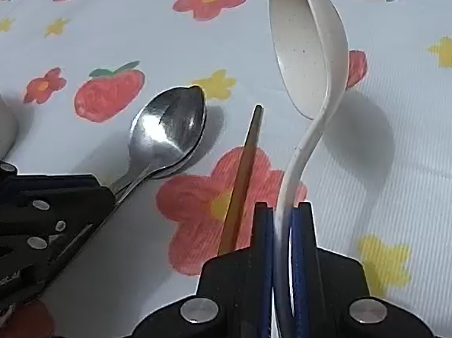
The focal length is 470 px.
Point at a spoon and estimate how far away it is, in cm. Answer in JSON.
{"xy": [167, 131], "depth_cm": 22.1}
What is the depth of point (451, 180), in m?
0.196
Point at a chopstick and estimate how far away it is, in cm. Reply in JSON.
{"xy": [230, 227], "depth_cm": 20.0}
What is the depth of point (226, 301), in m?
0.084
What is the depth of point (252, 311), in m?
0.081
